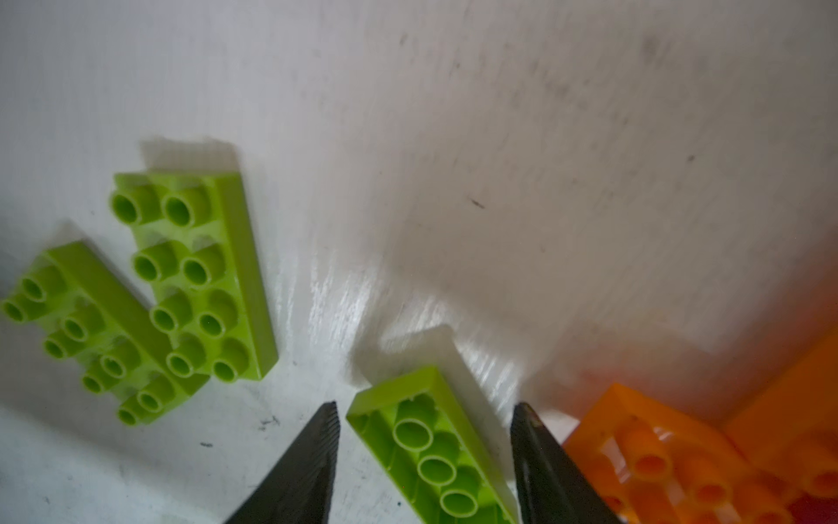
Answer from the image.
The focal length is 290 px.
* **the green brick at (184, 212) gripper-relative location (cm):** left 7 / up 6 / forward 2
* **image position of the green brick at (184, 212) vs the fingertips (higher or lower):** higher
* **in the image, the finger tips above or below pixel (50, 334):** below
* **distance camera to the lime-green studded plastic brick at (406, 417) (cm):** 9
